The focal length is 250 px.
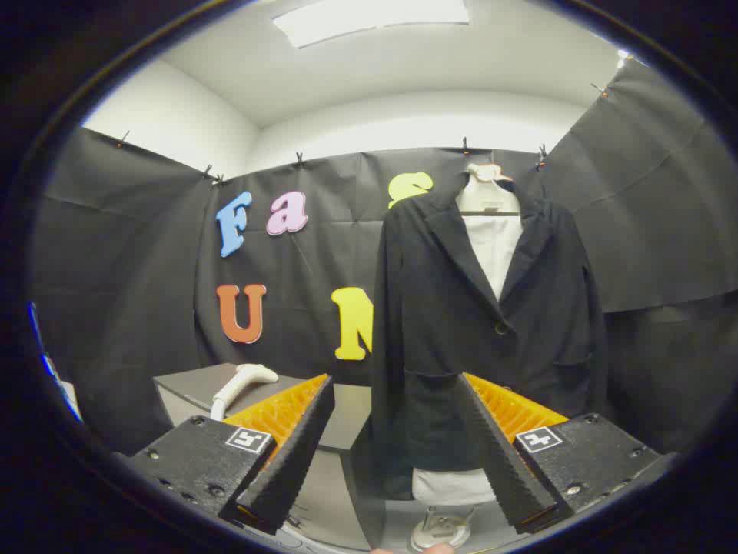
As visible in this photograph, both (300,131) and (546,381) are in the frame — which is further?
(300,131)

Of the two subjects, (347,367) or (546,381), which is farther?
(347,367)

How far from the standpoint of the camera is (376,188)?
3.208ft

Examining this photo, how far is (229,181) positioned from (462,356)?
1.519m

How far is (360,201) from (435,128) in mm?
825

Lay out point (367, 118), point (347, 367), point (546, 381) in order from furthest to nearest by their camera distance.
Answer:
point (367, 118) → point (347, 367) → point (546, 381)

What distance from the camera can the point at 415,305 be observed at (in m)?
0.413

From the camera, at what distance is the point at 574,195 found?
23.12 inches

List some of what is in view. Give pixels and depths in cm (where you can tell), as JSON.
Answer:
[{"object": "white shirt", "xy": [494, 250], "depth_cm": 39.7}, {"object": "tabletop", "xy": [354, 420], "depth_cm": 39.7}, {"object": "ceiling light panel", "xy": [370, 19]}]

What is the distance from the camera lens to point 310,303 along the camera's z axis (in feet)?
3.183

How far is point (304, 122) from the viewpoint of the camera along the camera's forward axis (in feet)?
4.771

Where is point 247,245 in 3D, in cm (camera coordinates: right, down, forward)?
(-59.1, -17.5, 108.2)

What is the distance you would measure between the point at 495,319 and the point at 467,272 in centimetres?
10.0

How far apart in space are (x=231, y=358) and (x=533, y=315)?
48.70 inches

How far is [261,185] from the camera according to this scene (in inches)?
44.41

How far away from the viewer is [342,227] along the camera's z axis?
0.980 m

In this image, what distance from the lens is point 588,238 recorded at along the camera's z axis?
54.3 centimetres

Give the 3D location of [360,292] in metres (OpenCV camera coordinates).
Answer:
(-0.031, 0.067, 0.921)
